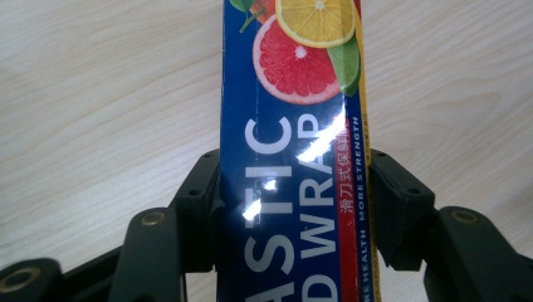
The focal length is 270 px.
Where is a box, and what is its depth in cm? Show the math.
Location: (297, 251)
Edge pixels: (222, 151), (369, 149)
Size in pixels = √((369 - 222)² + (151 - 149)²) = 147 px
Physical size ≈ 4.5 cm
Distance from the camera = focal length × physical size / size in pixels = 270 × 4.5 / 147 = 8.3 cm
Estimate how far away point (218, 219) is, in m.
0.078
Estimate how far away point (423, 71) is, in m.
0.220
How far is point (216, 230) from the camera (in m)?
0.077
